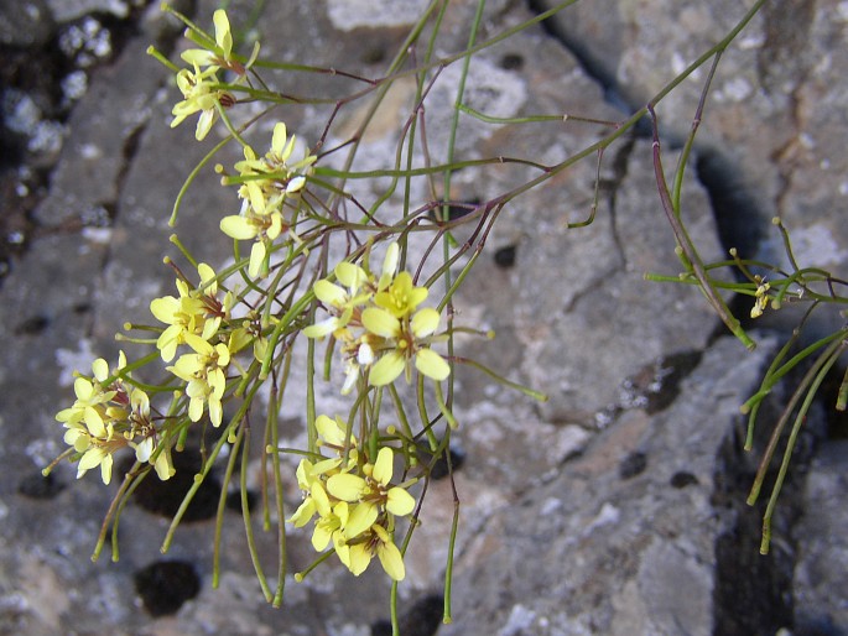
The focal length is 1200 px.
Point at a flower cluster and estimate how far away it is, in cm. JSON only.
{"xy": [353, 501], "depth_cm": 15.4}
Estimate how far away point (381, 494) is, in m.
0.154
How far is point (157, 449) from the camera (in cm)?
16.6
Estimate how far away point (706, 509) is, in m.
0.227
